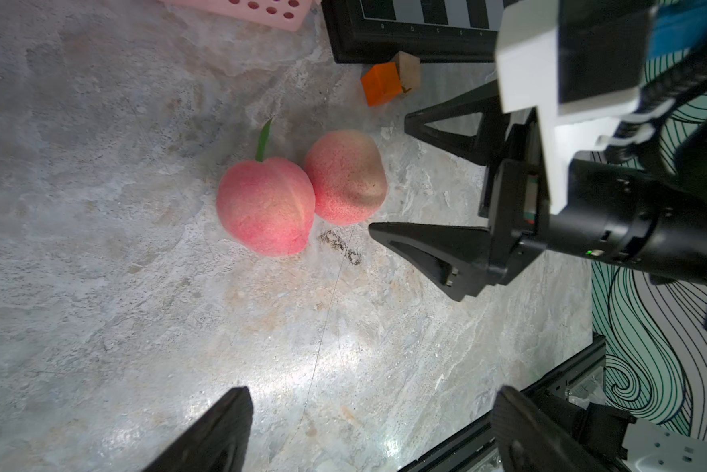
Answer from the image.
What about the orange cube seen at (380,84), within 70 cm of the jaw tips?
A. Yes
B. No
A.
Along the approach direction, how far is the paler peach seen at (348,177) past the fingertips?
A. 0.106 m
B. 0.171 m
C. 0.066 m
B.
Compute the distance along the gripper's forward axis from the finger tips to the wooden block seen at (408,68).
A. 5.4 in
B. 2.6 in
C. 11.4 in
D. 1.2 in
C.
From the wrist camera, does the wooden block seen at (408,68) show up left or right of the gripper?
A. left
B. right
B.
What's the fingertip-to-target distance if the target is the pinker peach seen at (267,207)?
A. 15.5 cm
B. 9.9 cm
A.
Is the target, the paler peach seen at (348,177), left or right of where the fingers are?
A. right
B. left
B.
